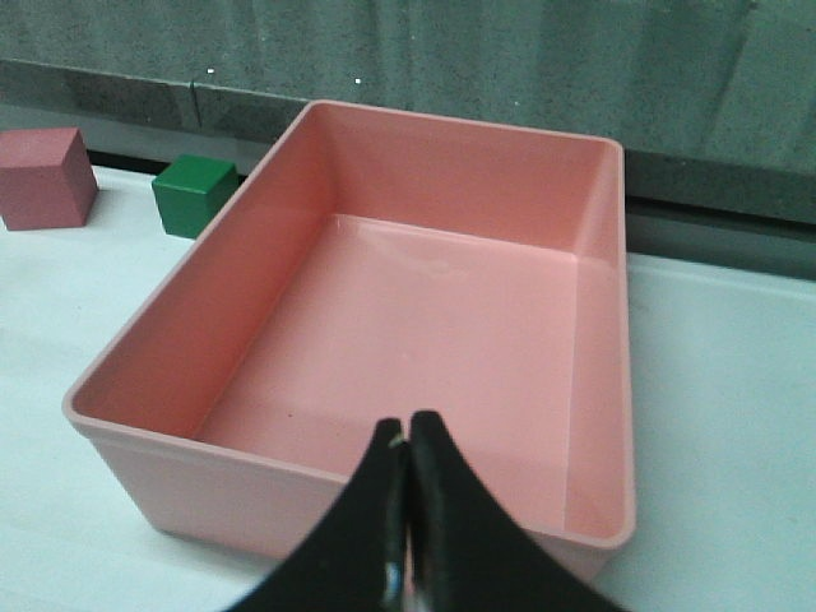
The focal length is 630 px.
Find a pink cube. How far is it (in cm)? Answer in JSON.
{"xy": [49, 188], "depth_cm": 50.0}
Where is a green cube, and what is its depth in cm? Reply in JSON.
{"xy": [196, 185], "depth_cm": 49.4}
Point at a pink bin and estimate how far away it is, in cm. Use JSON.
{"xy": [403, 264], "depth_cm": 50.4}
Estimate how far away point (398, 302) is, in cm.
47.0
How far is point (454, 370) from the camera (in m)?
0.421
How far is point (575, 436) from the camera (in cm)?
36.7
